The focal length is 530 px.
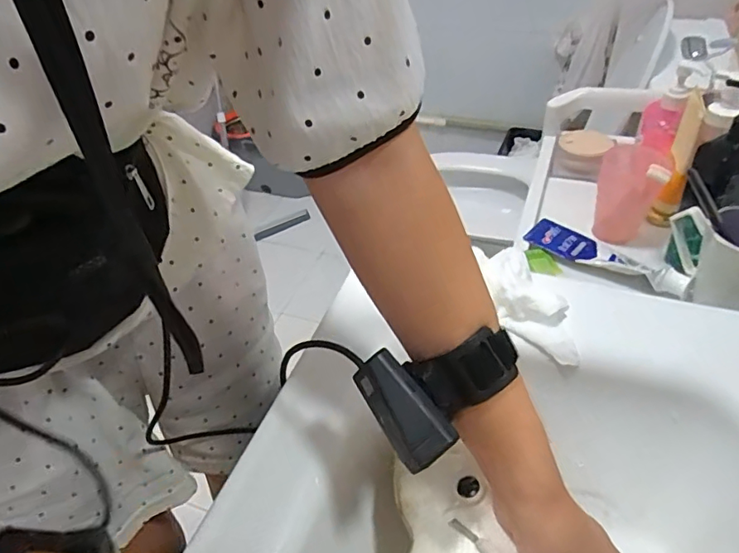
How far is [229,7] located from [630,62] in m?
1.265

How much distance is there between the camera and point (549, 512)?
12.38 inches

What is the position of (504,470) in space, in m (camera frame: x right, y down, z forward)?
(0.081, 0.116, 0.317)

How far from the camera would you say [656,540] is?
1.383ft

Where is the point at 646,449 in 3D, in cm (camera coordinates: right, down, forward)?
(23.3, 14.6, 44.6)

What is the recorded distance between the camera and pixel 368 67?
0.270 metres

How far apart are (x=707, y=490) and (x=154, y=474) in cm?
49.0

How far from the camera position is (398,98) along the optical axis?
280 mm

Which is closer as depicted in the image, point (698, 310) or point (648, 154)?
point (698, 310)

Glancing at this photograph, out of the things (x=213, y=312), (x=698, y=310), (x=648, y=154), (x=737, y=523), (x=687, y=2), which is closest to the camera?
(x=737, y=523)

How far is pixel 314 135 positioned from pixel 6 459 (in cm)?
39.5

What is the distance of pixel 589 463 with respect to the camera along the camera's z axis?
1.557 feet

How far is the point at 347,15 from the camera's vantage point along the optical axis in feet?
0.834

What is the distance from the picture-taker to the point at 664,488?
42.9cm

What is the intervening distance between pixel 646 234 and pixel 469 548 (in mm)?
548

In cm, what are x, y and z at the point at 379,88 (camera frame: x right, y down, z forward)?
(0.5, -9.7, 27.4)

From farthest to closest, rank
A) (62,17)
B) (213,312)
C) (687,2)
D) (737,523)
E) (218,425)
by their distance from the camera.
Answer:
1. (687,2)
2. (218,425)
3. (213,312)
4. (737,523)
5. (62,17)

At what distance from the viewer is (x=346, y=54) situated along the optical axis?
26.3cm

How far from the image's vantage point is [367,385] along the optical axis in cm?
32.4

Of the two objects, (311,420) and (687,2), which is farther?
(687,2)

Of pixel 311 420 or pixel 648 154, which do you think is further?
pixel 648 154

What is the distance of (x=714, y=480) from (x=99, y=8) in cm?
48.8

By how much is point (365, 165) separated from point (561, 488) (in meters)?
0.227
